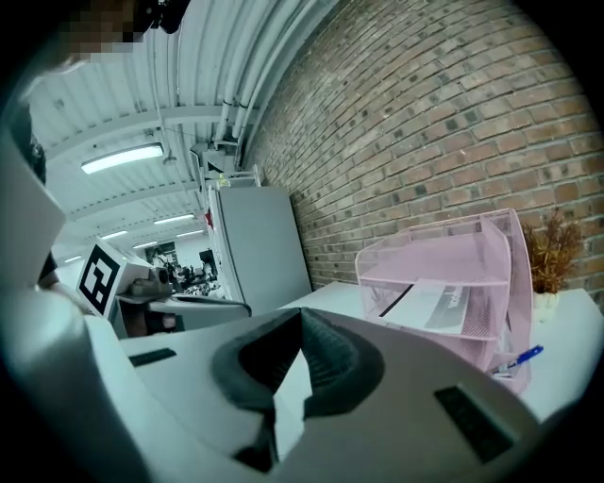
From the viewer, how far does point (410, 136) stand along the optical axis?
38.0cm

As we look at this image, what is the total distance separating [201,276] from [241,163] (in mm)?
4632

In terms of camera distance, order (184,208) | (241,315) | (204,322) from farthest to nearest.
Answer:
(184,208) → (241,315) → (204,322)

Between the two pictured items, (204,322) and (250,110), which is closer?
(204,322)

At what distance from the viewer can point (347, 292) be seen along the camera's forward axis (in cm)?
69.1

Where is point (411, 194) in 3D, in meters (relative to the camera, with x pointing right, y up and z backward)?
(0.415, 0.165, -0.446)

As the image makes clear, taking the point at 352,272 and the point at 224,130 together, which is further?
the point at 224,130

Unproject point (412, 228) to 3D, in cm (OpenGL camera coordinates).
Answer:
(42.6, 3.7, -45.9)

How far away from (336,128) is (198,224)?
184.83 inches

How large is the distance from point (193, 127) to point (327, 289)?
99.06 inches

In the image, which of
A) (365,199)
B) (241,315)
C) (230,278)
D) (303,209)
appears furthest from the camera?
(303,209)

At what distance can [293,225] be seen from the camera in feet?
3.372

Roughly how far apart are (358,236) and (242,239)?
0.658 metres

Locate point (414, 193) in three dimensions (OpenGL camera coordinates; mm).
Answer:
(423, 166, -433)

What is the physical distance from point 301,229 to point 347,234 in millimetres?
438

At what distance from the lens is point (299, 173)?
0.979 m

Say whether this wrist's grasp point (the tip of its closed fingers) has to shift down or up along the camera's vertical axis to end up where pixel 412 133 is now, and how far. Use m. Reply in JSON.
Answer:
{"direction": "up", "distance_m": 0.437}

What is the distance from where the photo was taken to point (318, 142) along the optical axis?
0.761 m

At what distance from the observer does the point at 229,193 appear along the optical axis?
0.807m

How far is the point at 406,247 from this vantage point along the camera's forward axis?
346mm

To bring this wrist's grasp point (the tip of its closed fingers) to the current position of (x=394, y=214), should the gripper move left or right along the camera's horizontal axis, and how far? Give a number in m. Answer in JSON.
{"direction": "right", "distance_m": 0.391}

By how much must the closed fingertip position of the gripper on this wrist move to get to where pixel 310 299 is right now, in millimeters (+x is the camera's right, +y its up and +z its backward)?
(56, -277, -625)

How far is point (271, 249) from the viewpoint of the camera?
0.913 m

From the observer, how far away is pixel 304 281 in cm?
101.6

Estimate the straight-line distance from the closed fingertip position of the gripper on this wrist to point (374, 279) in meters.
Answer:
0.176

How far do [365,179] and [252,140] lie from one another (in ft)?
5.844
